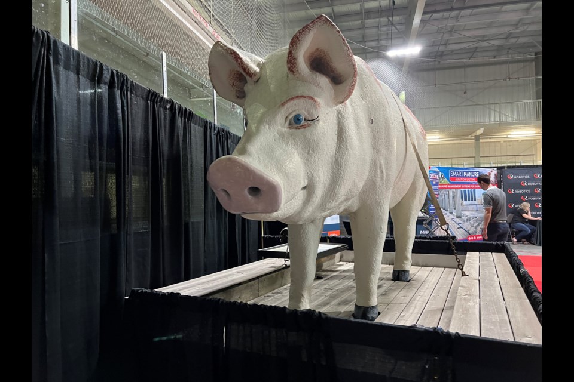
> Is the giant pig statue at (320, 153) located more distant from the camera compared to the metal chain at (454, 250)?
no
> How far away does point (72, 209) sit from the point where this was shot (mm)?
2925 millimeters
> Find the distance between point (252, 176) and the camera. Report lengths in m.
1.951 meters
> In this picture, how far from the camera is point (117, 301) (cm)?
326.3 centimeters
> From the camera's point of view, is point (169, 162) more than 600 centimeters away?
no
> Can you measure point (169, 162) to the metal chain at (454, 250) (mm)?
2985 millimeters
